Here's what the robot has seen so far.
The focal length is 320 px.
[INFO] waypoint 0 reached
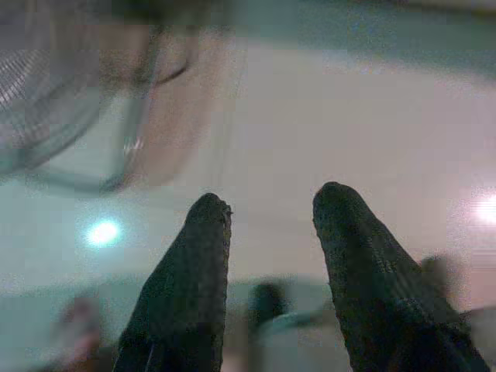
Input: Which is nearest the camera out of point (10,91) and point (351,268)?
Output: Point (351,268)
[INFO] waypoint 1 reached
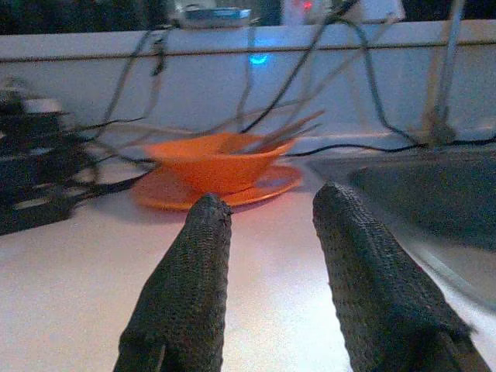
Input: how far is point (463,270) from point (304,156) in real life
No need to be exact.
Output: About 0.40 m
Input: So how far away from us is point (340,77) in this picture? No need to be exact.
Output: About 0.57 m
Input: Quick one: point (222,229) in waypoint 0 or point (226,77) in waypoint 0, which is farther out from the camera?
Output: Point (226,77) in waypoint 0
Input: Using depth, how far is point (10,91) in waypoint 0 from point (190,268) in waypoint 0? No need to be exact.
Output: About 0.43 m
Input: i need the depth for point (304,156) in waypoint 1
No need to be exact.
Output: About 0.59 m
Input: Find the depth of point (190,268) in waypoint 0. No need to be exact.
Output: About 0.07 m
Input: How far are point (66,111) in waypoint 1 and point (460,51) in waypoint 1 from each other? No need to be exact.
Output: About 0.73 m
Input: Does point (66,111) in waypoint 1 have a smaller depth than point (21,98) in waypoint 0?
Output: No
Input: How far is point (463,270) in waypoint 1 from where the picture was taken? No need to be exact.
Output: About 0.21 m
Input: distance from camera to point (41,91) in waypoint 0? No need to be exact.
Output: About 0.40 m
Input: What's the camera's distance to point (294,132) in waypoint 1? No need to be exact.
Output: About 0.45 m
